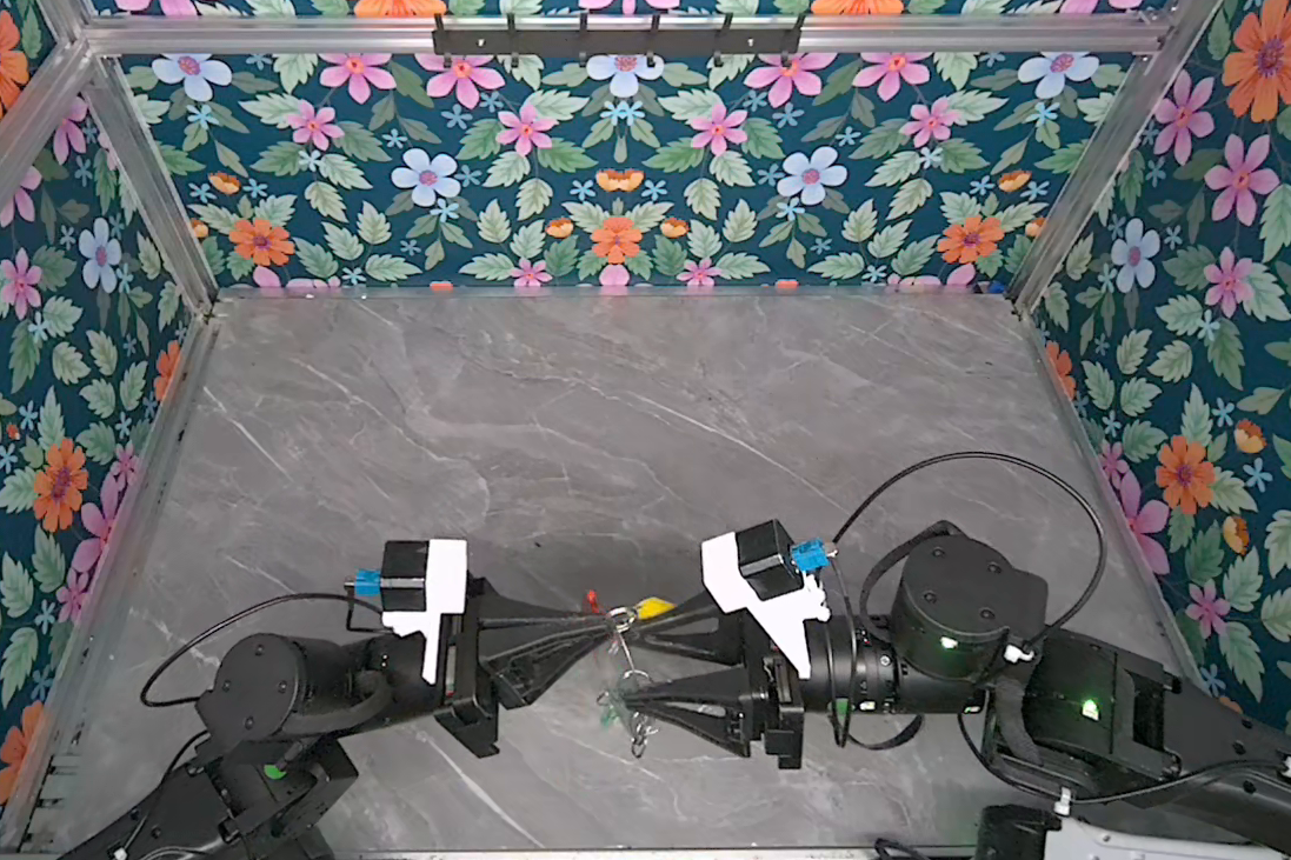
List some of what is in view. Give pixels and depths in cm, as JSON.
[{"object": "black hook rail", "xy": [586, 40], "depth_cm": 94.5}]
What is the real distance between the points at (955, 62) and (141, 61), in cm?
93.6
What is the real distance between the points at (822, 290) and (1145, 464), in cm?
45.7
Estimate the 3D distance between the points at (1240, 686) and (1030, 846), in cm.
41.1
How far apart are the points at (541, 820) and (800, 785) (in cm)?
24.9
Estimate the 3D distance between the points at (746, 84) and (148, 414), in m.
0.876
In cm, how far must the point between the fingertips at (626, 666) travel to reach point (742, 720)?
7.5
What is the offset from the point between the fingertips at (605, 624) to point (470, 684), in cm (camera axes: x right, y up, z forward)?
-7.9, -2.6, -2.9
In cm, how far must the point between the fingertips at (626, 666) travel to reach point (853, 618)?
14.0
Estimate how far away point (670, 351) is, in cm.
117.0
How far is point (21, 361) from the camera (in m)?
0.895
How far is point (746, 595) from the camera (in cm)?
46.4
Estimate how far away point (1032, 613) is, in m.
0.429
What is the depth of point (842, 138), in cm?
108.3
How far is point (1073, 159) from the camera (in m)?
1.096
